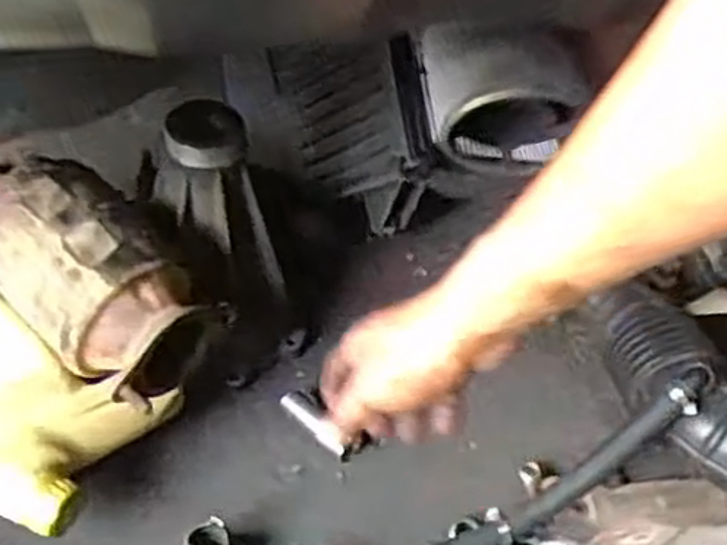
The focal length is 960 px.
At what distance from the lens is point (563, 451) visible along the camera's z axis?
911 millimetres

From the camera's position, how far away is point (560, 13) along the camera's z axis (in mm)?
438

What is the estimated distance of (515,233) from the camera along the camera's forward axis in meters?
0.442

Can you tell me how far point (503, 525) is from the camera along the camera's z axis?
30.28 inches

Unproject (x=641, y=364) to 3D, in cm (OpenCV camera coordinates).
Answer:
(25.6, 8.4, 87.7)

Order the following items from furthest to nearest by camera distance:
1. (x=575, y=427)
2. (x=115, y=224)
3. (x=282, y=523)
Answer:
1. (x=575, y=427)
2. (x=282, y=523)
3. (x=115, y=224)

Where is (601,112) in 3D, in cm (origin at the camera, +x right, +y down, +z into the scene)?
(9.8, -6.6, 39.3)

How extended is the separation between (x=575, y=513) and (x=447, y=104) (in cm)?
42.9

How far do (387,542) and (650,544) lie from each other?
0.747ft

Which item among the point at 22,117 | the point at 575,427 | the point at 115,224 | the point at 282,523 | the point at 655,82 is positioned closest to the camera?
the point at 655,82

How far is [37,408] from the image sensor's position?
0.740 metres

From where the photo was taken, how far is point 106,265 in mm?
715

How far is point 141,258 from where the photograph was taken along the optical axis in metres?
0.727

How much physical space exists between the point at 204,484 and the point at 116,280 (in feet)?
0.719

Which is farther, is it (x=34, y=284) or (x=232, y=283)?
(x=232, y=283)

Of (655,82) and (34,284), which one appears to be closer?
(655,82)

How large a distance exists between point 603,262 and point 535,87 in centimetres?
14.3

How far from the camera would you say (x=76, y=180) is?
2.500 feet

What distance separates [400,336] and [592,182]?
14.1cm

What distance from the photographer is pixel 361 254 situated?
3.509 ft

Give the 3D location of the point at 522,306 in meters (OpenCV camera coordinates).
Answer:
(0.076, 0.017, 0.459)

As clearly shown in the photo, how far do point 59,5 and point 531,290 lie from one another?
23.6 centimetres
